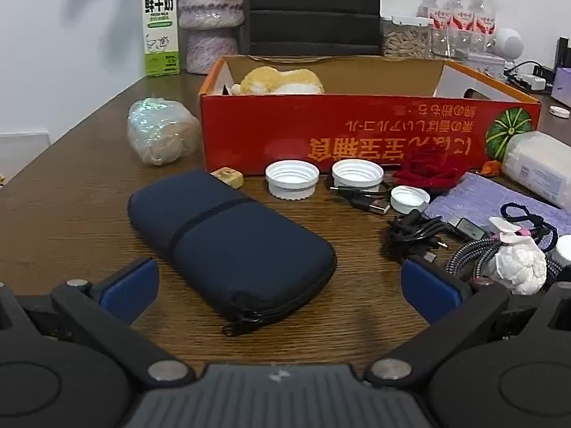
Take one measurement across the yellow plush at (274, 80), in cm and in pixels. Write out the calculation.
Physical span ≈ 9.6 cm
Endpoints: (242, 80), (319, 80)
Apparent span = 319 - 242 = 77 px
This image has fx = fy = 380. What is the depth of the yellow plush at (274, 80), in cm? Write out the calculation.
Depth = focal length * physical span / apparent span = 380 * 9.6 / 77 = 47.4 cm
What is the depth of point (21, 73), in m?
0.844
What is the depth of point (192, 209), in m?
0.224
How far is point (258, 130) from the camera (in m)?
0.310
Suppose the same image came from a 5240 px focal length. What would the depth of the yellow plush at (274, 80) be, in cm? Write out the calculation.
Depth = focal length * physical span / apparent span = 5240 * 9.6 / 77 = 653.3 cm
